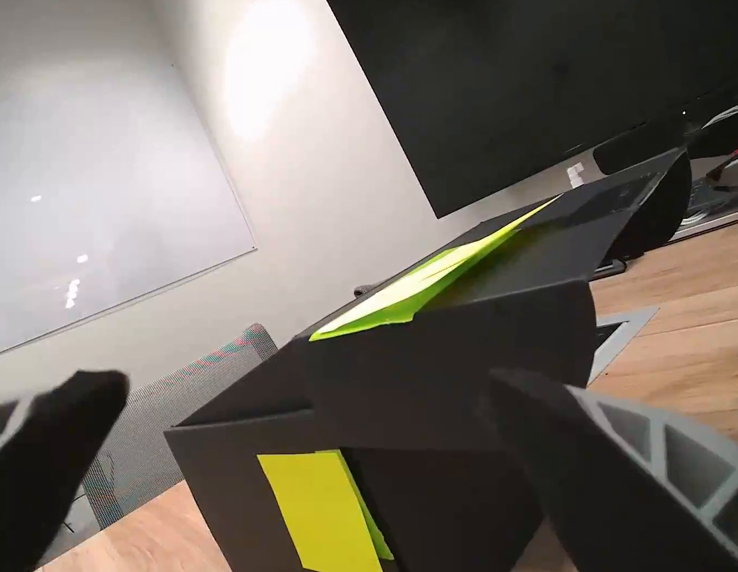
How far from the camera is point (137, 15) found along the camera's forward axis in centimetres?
278.6

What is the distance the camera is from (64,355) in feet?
7.515

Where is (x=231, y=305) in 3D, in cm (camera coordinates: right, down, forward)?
(-71.1, 11.4, 276.8)

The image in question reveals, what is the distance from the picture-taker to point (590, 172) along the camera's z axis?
137.3cm

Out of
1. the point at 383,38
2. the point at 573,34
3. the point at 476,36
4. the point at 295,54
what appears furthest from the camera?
the point at 295,54

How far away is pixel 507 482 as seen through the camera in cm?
34.8

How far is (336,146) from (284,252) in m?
0.794

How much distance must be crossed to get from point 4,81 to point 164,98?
836 millimetres

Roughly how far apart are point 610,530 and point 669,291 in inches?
27.99

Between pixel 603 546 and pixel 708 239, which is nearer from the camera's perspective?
pixel 603 546

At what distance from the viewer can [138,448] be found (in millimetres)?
932

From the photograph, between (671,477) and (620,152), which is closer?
(671,477)

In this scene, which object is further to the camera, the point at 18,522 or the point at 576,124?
the point at 576,124

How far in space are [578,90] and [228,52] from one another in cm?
179.4

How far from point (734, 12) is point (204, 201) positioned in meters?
2.463

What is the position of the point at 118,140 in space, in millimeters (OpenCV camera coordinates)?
(-1304, -754, 2607)

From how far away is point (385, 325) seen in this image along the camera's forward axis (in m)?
0.207

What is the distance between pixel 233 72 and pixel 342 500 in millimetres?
2546

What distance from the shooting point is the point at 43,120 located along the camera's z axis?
2409 mm

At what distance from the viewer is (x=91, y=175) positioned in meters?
2.501

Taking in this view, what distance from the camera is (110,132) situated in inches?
101.85

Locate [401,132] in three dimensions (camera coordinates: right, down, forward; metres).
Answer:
(0.114, -0.480, 1.661)

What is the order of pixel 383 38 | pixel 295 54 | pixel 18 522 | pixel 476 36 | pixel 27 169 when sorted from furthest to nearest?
pixel 27 169, pixel 295 54, pixel 383 38, pixel 476 36, pixel 18 522
